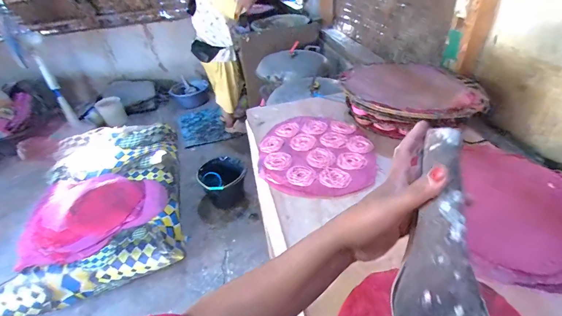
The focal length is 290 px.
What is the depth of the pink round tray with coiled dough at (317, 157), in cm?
86.0
